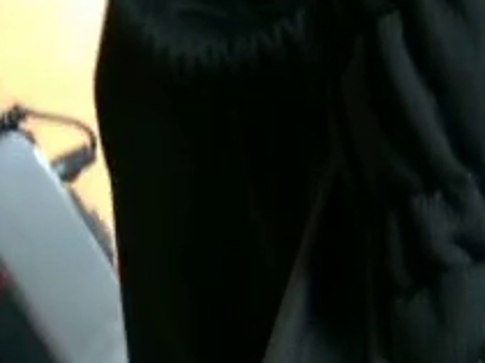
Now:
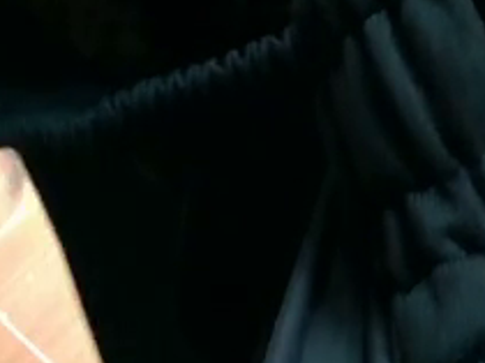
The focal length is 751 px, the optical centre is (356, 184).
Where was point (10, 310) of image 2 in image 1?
out of view
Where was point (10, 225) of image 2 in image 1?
out of view
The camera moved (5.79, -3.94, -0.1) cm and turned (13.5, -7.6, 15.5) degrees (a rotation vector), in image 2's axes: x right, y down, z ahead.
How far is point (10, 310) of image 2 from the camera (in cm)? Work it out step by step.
Same point in image 1: out of view, so can't triangulate
Depth by eye ≈ 114.0 cm
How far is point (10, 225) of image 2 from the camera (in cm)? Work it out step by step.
Same point in image 1: out of view, so can't triangulate
Depth by eye ≈ 117.6 cm
